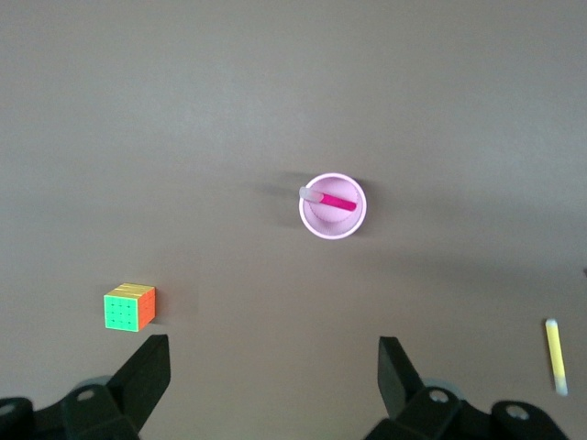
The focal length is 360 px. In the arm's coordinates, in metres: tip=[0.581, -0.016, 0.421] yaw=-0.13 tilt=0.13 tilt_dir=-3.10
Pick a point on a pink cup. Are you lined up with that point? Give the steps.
Pink cup: pixel (326, 222)
Spot straight below the gripper: (324, 232)
Gap right in the image ~ 0.005 m
Gap up in the image ~ 0.018 m
Image right, in the arm's axes = (cos(yaw), sin(yaw)) = (cos(-0.13), sin(-0.13)) = (0.992, -0.130)
Image up, in the arm's axes = (-sin(yaw), cos(yaw)) = (0.130, 0.992)
Move = gap right * image right + gap up * image up = 0.005 * (0.992, -0.130) + 0.018 * (0.130, 0.992) = (0.007, 0.017) m
New position = tip + move = (0.581, -0.016) + (0.007, 0.017) = (0.588, 0.001) m
Length of the move = sqrt(0.007**2 + 0.017**2) = 0.018 m
Lined up (within 0.02 m)? 0.018 < 0.02, so yes
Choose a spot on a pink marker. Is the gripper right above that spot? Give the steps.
Pink marker: pixel (308, 194)
Spot straight below the gripper: (324, 232)
Gap right in the image ~ -0.015 m
Gap up in the image ~ 0.066 m
Image right, in the arm's axes = (cos(yaw), sin(yaw)) = (cos(-0.13), sin(-0.13)) = (0.992, -0.130)
Image up, in the arm's axes = (-sin(yaw), cos(yaw)) = (0.130, 0.992)
Move = gap right * image right + gap up * image up = -0.015 * (0.992, -0.130) + 0.066 * (0.130, 0.992) = (-0.006, 0.067) m
New position = tip + move = (0.581, -0.016) + (-0.006, 0.067) = (0.575, 0.051) m
Length of the move = sqrt((-0.006)**2 + 0.067**2) = 0.067 m
Lined up (within 0.02 m)? 0.067 >= 0.02, so no
